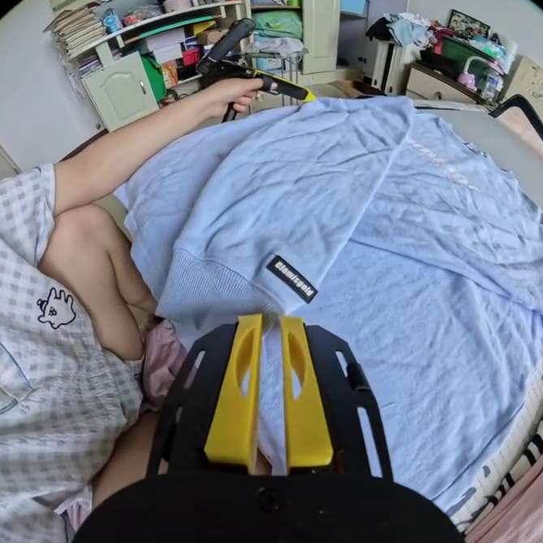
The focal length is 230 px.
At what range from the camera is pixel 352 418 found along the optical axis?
0.192 feet

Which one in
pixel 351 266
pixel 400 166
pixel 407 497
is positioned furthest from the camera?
pixel 400 166

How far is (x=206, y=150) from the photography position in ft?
1.117

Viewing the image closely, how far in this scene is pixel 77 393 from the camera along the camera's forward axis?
0.759 feet

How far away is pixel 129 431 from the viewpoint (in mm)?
303

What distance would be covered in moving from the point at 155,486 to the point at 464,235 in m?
0.366

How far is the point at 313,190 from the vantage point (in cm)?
25.4

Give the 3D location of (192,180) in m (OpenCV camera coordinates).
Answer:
(-0.109, -0.131, 0.303)

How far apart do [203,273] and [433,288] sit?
0.783 feet

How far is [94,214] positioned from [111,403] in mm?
330

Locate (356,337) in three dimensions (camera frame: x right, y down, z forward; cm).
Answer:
(7.7, 5.7, 19.1)

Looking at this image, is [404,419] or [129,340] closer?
[404,419]

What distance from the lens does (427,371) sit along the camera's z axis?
0.168m

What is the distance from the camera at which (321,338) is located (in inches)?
3.81

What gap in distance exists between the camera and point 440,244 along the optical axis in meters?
0.217

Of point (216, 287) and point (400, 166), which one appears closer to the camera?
point (216, 287)

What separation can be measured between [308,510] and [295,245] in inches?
8.27

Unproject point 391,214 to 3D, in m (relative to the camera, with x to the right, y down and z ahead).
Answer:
(0.139, -0.072, 0.247)

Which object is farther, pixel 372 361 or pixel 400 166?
pixel 400 166

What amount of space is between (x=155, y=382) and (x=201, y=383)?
48.7 cm

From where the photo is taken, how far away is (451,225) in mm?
246

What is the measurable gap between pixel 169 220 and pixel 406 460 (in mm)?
363

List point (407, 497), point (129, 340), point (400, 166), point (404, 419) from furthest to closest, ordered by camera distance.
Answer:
point (129, 340)
point (400, 166)
point (404, 419)
point (407, 497)
